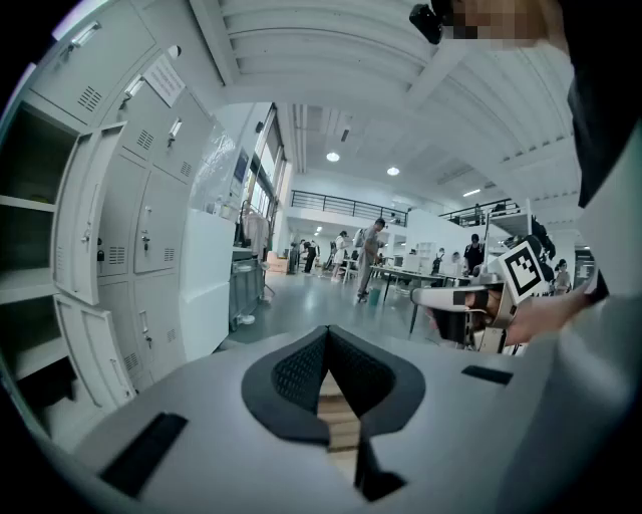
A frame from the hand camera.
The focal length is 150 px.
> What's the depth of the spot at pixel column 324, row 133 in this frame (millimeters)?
4090 mm
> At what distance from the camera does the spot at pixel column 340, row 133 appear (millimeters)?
3991 mm
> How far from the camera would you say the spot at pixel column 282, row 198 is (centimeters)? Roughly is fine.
539 cm
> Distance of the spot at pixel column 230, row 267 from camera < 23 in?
no
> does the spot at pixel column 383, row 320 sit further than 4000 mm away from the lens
no
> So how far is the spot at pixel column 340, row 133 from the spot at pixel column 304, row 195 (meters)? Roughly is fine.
2.59 m
